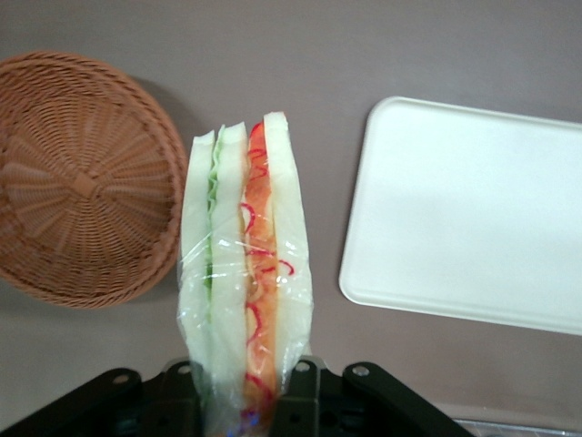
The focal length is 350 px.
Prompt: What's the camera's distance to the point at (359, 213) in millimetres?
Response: Depth: 453 millimetres.

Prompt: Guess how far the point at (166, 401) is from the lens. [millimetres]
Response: It's roughly 92 millimetres from the lens.

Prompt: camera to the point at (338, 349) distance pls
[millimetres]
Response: Its depth is about 502 millimetres.

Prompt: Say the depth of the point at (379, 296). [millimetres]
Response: 477 millimetres.

